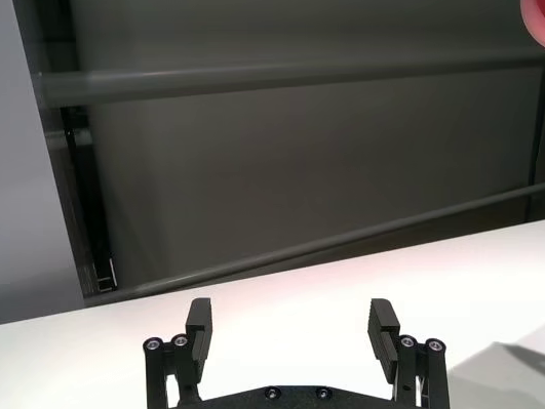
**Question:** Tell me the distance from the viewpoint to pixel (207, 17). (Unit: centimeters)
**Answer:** The camera is 80.3 centimeters from pixel (207, 17).

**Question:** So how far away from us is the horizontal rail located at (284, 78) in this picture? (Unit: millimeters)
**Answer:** It's 670 millimeters away.

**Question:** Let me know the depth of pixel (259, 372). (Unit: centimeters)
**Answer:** Maybe 33.0 centimeters.

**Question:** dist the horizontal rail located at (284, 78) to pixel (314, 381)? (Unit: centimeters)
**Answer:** My estimate is 49.8 centimeters.

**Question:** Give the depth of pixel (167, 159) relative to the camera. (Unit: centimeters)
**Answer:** I'd estimate 84.7 centimeters.

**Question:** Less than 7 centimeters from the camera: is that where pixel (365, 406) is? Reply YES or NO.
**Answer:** NO.

